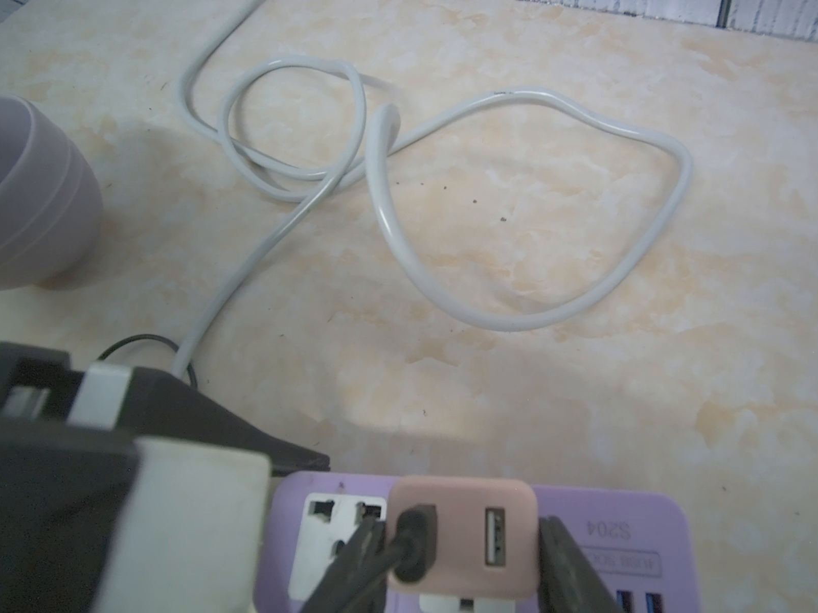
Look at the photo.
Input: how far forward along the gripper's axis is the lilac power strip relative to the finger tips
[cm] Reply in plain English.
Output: 1.0 centimeters along the approach axis.
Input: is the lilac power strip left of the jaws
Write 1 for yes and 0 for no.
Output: 0
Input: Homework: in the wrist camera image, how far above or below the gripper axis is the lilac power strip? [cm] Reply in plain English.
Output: Just 2.0 centimeters down.
